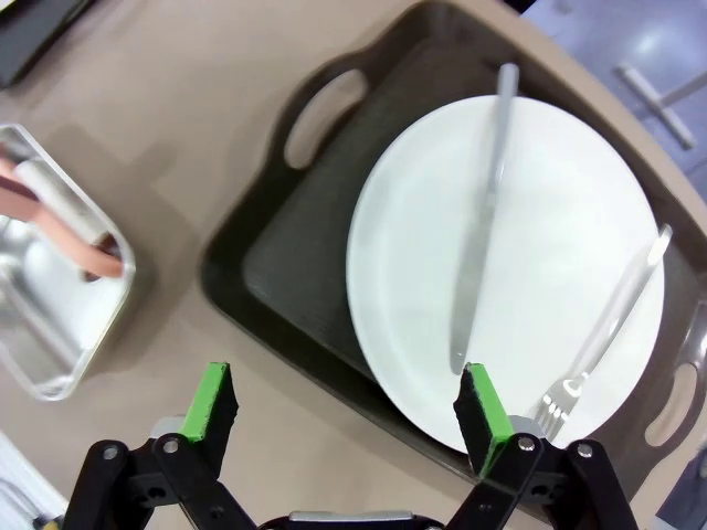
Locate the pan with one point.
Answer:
(119, 282)

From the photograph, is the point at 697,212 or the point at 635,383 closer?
the point at 635,383

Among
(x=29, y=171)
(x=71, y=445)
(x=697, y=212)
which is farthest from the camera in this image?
(x=697, y=212)

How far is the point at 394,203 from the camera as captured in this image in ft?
0.814

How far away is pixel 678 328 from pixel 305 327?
33.4 cm

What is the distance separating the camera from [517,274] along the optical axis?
0.856 feet

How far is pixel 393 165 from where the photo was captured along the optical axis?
0.248m

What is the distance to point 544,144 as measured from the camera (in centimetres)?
26.4

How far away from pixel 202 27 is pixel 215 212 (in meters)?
0.164

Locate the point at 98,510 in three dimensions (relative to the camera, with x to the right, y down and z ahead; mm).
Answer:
(-56, 52, 64)

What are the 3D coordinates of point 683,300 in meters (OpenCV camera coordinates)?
(0.307, 0.025, 0.283)

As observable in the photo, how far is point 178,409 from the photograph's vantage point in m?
0.254

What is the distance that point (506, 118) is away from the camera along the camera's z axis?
0.257 meters

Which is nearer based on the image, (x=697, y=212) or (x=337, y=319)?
(x=337, y=319)

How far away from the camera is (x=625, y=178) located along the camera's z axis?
26.4 cm

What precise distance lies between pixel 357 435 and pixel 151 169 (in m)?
0.242

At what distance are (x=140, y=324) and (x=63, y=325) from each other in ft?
0.239

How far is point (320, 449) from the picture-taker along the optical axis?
260 mm
